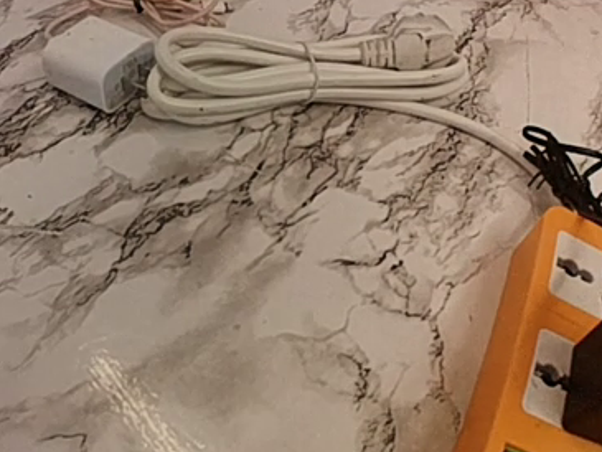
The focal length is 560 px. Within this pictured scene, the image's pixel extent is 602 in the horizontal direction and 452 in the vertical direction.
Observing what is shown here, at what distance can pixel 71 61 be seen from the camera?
244mm

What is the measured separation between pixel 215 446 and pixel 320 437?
0.036 meters

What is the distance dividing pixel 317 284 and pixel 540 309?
0.085 meters

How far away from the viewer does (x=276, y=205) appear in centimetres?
23.7

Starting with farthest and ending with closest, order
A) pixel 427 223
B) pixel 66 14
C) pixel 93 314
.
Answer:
pixel 66 14
pixel 427 223
pixel 93 314

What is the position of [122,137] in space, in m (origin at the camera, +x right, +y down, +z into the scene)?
(-0.083, -0.042, 0.250)

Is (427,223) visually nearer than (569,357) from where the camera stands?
No

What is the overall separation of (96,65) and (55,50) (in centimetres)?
2.7

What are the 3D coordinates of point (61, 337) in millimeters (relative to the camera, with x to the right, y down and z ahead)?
(-87, 40, 187)

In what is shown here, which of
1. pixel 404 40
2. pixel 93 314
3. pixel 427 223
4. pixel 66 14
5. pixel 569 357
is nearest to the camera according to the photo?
pixel 569 357

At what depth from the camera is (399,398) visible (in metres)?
0.192

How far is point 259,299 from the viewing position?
20.9cm

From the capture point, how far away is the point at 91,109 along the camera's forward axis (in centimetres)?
26.0

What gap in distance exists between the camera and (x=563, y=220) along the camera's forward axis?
21.5cm

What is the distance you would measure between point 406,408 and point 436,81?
0.172 metres

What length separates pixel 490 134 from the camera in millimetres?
283

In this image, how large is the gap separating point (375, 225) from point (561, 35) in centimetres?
26.2

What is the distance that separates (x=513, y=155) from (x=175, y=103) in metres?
0.173

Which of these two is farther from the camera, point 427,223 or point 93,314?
point 427,223

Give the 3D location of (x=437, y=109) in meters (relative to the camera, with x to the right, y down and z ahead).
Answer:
(0.072, -0.061, 0.285)

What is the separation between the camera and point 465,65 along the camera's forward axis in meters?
0.293

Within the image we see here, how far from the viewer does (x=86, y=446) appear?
165 millimetres

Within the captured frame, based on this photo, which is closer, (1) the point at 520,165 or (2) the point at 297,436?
(2) the point at 297,436
